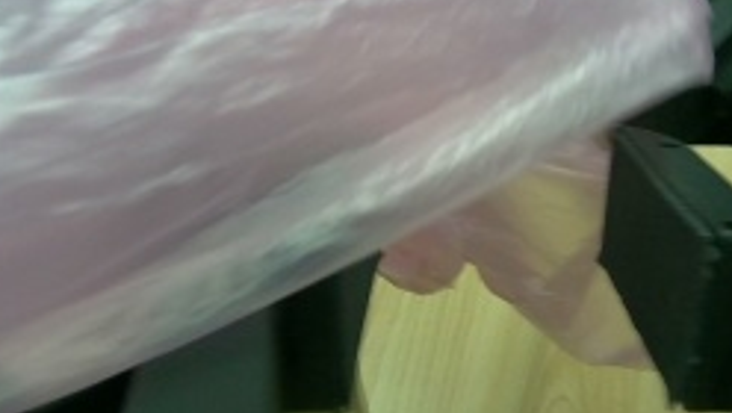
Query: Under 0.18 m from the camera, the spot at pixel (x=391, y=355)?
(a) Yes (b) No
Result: (b)
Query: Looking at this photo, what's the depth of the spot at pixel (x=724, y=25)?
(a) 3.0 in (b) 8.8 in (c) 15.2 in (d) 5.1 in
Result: (d)
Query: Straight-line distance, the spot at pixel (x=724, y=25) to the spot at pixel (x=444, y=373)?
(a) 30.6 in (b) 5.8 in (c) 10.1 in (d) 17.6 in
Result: (c)
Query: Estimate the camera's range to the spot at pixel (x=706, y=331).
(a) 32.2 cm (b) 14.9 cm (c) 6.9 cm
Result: (c)
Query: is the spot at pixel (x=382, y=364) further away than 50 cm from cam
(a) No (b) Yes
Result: (a)
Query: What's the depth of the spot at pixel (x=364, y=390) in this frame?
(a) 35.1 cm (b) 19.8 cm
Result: (a)
